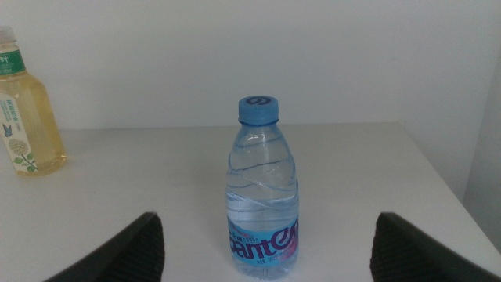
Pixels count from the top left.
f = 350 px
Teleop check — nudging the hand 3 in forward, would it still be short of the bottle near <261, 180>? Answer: yep
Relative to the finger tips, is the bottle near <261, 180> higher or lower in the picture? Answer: higher
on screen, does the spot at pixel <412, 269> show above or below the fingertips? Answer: below
